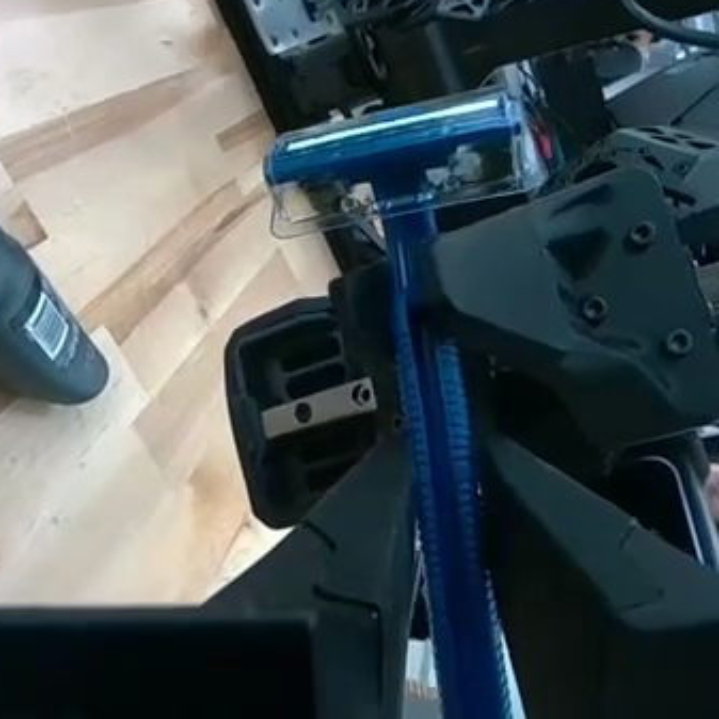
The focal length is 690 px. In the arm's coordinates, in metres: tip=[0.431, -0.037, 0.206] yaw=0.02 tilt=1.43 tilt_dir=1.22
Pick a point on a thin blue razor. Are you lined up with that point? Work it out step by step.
Thin blue razor: pixel (414, 199)
Where the gripper would land if lowered straight down: left of the picture
Offset right in the picture ~ -0.034 m (as if seen from straight overhead; perspective puts the point's pixel right of the landing spot)
Offset up in the picture ~ 0.024 m
Picture right, in the arm's axes = (cos(yaw), sin(yaw)) = (cos(0.02), sin(0.02)) = (1.000, 0.020)
Picture up, in the arm's axes = (-sin(yaw), cos(yaw)) = (-0.020, 1.000)
Move = offset right * picture right + offset up * picture up = -0.034 * (1.000, 0.020) + 0.024 * (-0.020, 1.000) = (-0.034, 0.023) m
Goal = tip + move = (0.431, -0.037) + (-0.034, 0.023) = (0.397, -0.014) m
Length of the move = sqrt((-0.034)**2 + 0.023**2) = 0.041 m
Lined up (within 0.02 m)? 0.041 >= 0.02, so no
